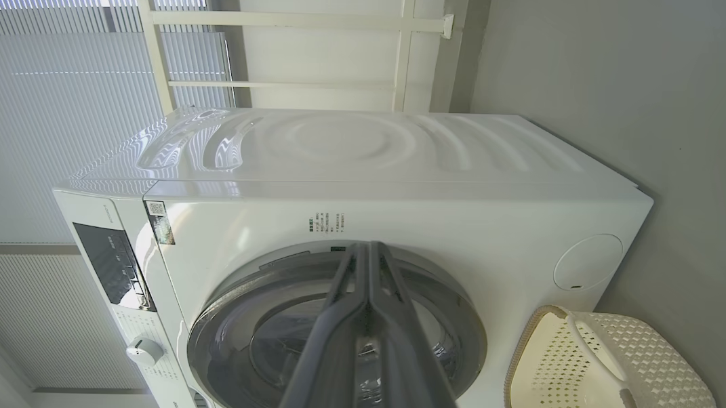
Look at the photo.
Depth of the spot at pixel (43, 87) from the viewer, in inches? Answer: Its depth is about 48.6 inches.
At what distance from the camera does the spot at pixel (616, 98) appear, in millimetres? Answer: Roughly 492 millimetres.
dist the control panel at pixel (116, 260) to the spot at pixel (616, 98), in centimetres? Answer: Straight line: 74.8 centimetres.
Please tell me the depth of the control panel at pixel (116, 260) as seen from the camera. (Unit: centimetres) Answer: The control panel at pixel (116, 260) sits about 42.5 centimetres away.
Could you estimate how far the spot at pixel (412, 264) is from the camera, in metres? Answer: Somewhere near 0.406 metres.
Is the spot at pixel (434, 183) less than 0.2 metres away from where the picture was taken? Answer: no
